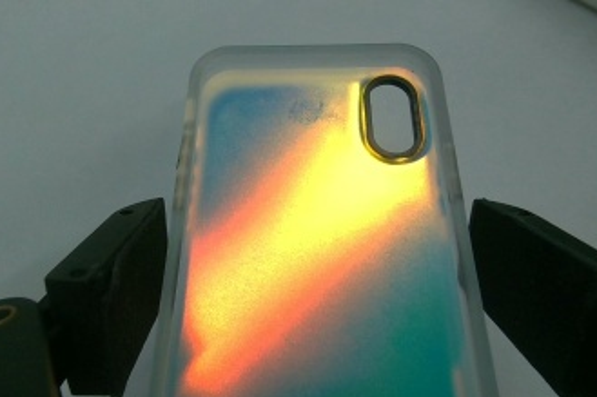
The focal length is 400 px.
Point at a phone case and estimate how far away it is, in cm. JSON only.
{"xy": [318, 254], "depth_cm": 8.4}
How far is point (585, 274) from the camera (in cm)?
6.6
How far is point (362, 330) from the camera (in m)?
0.078
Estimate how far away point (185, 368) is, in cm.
7.6
